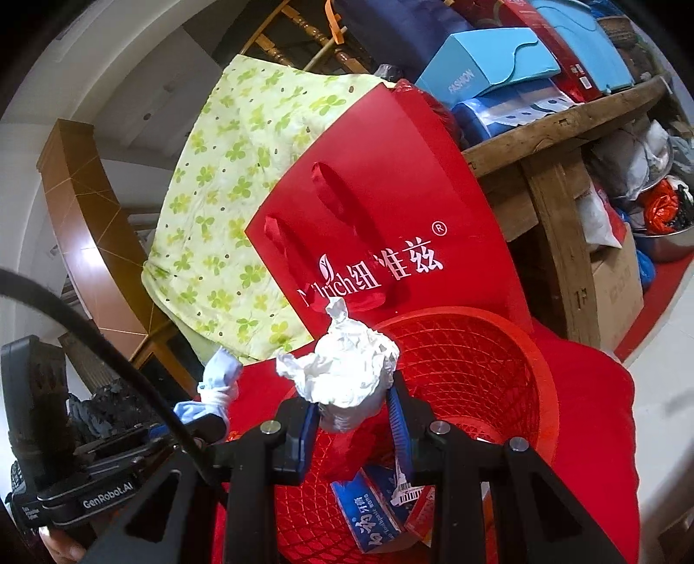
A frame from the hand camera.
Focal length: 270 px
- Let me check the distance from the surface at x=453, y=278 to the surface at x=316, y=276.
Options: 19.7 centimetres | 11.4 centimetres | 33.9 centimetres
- 19.7 centimetres
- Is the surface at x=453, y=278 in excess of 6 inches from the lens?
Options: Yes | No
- Yes
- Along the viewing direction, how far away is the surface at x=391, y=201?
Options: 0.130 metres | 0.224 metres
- 0.224 metres
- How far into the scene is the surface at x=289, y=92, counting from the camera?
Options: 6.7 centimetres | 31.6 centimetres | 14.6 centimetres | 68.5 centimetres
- 68.5 centimetres
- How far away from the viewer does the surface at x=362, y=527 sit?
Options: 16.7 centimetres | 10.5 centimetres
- 16.7 centimetres
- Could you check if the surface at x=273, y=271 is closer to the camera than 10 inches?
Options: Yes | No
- No
